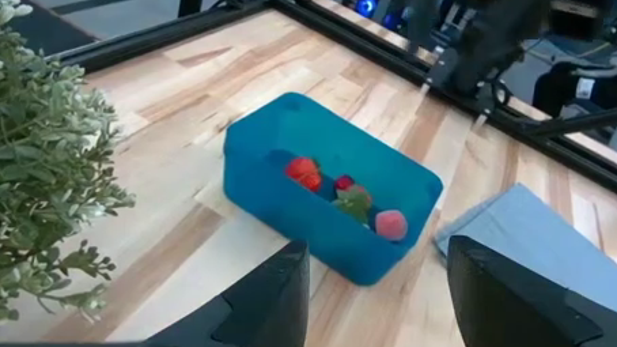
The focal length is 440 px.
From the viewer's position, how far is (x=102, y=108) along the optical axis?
0.246 m

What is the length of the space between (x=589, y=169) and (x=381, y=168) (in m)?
0.465

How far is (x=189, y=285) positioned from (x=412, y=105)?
47.6 cm

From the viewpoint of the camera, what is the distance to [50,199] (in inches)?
7.35

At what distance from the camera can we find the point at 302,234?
386mm

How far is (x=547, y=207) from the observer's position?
0.580 m

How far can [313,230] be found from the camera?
0.375 meters

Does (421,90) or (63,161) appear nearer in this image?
(63,161)

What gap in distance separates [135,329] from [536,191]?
54.8 cm

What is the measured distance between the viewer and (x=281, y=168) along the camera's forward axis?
1.537ft

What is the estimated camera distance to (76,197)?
0.633 ft

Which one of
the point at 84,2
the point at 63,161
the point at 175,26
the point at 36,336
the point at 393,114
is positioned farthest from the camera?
the point at 84,2

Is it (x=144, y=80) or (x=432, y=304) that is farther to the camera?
(x=144, y=80)

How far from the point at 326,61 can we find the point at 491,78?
277 millimetres

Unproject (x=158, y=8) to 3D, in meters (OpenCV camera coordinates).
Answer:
(-0.806, -0.887, 2.432)

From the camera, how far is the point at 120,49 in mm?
516

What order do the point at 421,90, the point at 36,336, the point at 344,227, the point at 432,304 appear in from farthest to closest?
the point at 421,90 > the point at 432,304 > the point at 344,227 > the point at 36,336

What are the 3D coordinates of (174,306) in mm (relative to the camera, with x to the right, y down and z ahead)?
(-95, 95, 319)

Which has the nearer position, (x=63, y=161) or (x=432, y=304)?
(x=63, y=161)

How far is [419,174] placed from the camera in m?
0.435

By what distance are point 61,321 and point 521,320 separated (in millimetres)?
300

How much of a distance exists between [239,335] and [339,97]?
0.585m

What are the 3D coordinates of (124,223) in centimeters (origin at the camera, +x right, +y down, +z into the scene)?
(-14.6, 4.0, 35.9)
